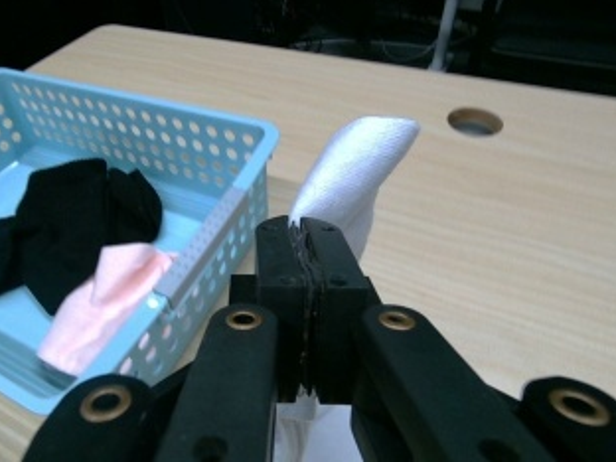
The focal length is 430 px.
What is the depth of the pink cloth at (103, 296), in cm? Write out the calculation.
Actual size ≈ 9.3 cm
Opposite edges: (50, 364), (146, 244)
Size in pixels = √((146 − 50)² + (364 − 244)²) = 154 px
Distance = focal length × actual size ÷ size in pixels = 430 × 9.3 ÷ 154 = 26.0 cm
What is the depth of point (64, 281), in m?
0.295
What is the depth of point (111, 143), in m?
0.374
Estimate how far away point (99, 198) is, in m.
0.339
